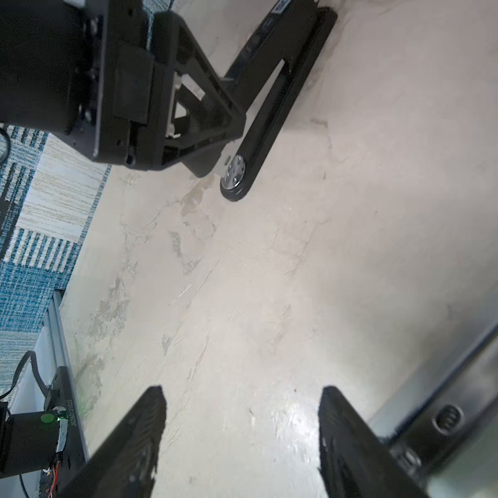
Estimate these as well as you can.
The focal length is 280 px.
- Sweeping the stapler near column 274, row 98 closer to the long black-and-silver bar near column 494, row 345: fingers go on which side of the stapler near column 274, row 98, left or right, in the camera view?
= left
- If the image is given a quarter turn clockwise, would the long black-and-silver bar near column 494, row 345 end up below or above the stapler near column 274, row 98?
= below
- Would the long black-and-silver bar near column 494, row 345 need a longer hook than the stapler near column 274, row 98 to pull it in to the camera?
= no
- With a depth crop keeping only points farther than some threshold, which of the stapler near column 274, row 98 or the long black-and-silver bar near column 494, row 345 could be kept while the other is removed?
= the stapler
